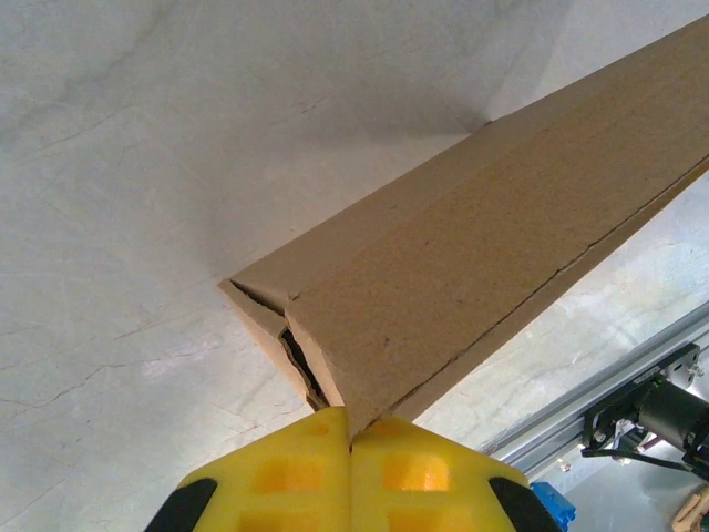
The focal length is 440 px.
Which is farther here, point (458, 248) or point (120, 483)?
point (120, 483)

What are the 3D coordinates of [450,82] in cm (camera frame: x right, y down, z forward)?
(6.2, -11.2, 26.3)

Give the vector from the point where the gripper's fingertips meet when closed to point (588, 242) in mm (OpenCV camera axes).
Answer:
(53, -41, 4)

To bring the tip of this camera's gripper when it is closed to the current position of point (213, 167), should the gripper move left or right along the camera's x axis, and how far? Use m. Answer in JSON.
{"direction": "left", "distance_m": 0.069}

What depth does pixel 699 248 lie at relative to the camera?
47.5 cm

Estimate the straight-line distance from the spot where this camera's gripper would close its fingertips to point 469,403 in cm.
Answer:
31.8

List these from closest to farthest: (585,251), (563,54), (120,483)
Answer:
(585,251)
(120,483)
(563,54)

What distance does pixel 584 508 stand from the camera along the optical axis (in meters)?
0.57

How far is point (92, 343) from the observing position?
0.22 m

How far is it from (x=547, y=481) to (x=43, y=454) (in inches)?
19.55

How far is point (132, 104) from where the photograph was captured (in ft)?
0.63

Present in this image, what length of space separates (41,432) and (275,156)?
188 mm

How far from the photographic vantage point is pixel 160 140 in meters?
0.20

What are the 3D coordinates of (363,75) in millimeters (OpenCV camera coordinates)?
(9, -105, 237)

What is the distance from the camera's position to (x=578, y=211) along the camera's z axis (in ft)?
0.34

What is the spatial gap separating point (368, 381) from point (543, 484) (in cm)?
49.7

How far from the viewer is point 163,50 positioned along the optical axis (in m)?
0.19

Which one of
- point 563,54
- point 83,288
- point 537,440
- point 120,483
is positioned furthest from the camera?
point 537,440

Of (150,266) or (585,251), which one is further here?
(150,266)

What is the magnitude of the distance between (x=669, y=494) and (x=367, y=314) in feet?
2.91

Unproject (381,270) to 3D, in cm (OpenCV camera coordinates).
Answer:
(0.7, 0.1, 9.8)

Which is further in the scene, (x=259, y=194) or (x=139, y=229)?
(x=259, y=194)

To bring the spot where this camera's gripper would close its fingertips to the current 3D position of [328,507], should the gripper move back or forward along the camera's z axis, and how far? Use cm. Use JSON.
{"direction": "back", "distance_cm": 3.6}

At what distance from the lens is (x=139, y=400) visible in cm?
24.1

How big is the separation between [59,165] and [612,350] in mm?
512

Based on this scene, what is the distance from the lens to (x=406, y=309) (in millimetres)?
89

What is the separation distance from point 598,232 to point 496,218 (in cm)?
2.3
